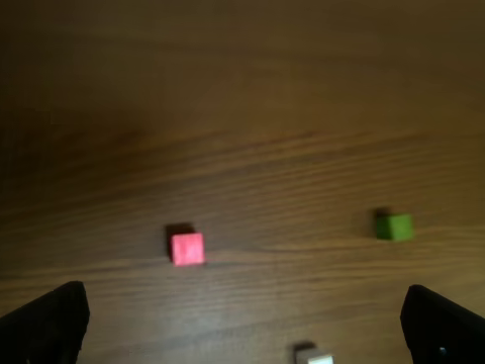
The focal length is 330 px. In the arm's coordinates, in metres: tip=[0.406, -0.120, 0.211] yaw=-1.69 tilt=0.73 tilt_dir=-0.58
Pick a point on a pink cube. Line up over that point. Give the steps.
Pink cube: at (188, 247)
Where the gripper would land: (167, 259)
Gap right in the picture ≈ 0.015 m
Gap up in the picture ≈ 0.012 m
Picture right, in the arm's axes = (cos(yaw), sin(yaw)) = (cos(-1.69), sin(-1.69)) = (-0.119, -0.993)
Picture up, in the arm's axes = (-sin(yaw), cos(yaw)) = (0.993, -0.119)
Move = gap right × picture right + gap up × picture up = 0.015 × (-0.119, -0.993) + 0.012 × (0.993, -0.119) = (0.010, -0.016) m
Goal = tip + move = (0.406, -0.120) + (0.010, -0.016) = (0.416, -0.136) m
Length of the move = √(0.010² + (-0.016)²) = 0.019 m
Lined up to begin with (within 0.02 m)? 0.019 < 0.02, so yes
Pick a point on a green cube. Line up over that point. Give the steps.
Green cube: at (394, 225)
Where the gripper would land: (167, 259)
Gap right in the picture ≈ 0.239 m
Gap up in the picture ≈ 0.038 m
Picture right, in the arm's axes = (cos(yaw), sin(yaw)) = (cos(-1.69), sin(-1.69)) = (-0.119, -0.993)
Picture up, in the arm's axes = (-sin(yaw), cos(yaw)) = (0.993, -0.119)
Move = gap right × picture right + gap up × picture up = 0.239 × (-0.119, -0.993) + 0.038 × (0.993, -0.119) = (0.009, -0.242) m
Goal = tip + move = (0.406, -0.120) + (0.009, -0.242) = (0.415, -0.362) m
Length of the move = √(0.009² + (-0.242)²) = 0.242 m
Lined up to begin with (within 0.02 m)? 0.242 ≥ 0.02, so no
